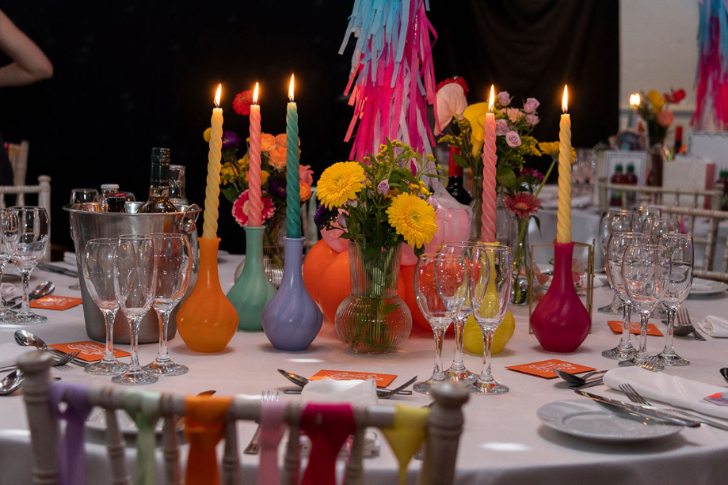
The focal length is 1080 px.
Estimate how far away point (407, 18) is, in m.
1.674
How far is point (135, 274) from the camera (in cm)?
137.5
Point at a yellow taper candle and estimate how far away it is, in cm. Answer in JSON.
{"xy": [564, 175], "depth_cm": 157.4}
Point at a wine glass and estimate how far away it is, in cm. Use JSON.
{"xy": [134, 295], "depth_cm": 139.6}
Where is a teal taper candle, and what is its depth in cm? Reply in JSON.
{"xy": [292, 171], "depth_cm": 156.5}
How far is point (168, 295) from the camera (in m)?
1.446
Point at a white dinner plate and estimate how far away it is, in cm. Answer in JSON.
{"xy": [600, 423], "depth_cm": 127.0}
